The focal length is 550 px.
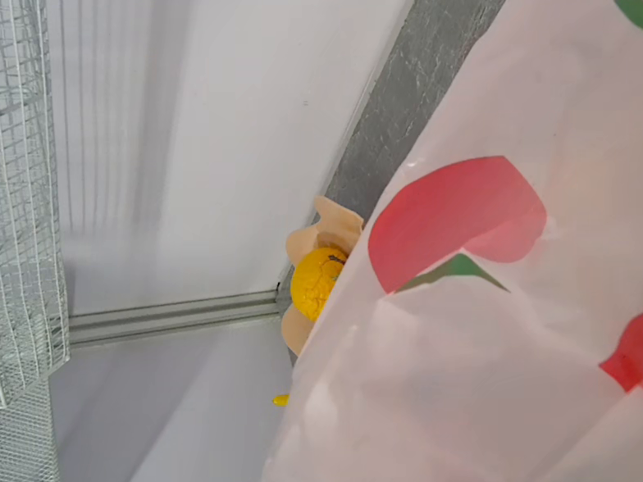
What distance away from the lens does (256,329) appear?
92.4 centimetres

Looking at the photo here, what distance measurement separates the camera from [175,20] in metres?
0.489

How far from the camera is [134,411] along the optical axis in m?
0.823

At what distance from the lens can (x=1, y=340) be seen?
0.507 meters

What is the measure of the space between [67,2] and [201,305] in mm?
495

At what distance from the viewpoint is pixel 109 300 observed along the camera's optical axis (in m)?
0.818

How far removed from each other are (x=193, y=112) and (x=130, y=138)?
6.4cm

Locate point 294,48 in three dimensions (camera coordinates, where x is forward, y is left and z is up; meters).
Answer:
(0.533, 0.019, 0.167)

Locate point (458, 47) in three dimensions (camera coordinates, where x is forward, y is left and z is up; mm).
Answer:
(405, -105, 137)

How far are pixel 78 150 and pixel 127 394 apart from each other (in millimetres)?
368

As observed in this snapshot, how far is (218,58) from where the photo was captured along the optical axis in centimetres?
52.9

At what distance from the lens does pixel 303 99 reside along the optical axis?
0.588 m

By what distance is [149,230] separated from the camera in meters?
0.713

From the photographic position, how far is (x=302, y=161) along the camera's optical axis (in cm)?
66.8

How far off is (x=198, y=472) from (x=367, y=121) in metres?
0.515

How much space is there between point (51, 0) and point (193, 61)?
107 mm

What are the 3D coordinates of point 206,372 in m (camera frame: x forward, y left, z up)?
(0.871, 0.156, -0.181)
